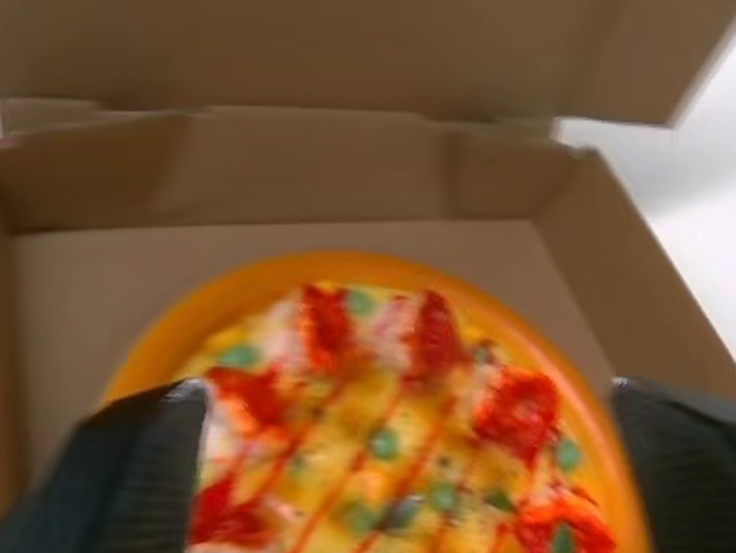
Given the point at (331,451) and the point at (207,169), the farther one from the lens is the point at (207,169).
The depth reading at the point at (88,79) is 0.23m.
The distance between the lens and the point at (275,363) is 0.23m.
